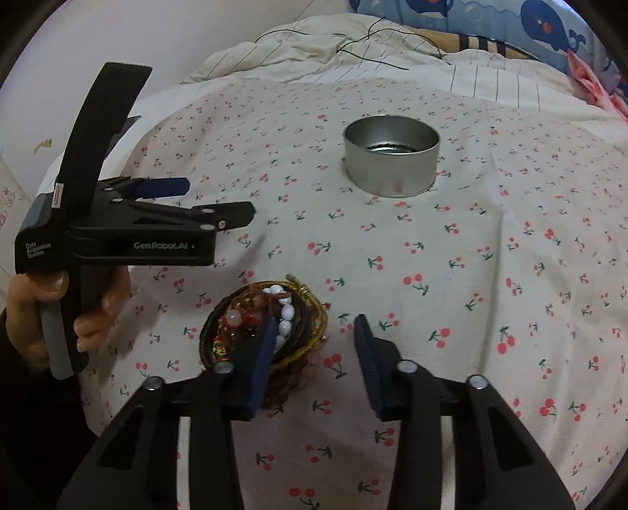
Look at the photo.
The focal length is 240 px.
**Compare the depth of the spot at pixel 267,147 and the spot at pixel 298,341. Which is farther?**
spot at pixel 267,147

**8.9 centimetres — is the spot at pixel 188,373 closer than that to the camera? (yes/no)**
no

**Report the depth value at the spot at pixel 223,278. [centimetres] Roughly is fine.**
20

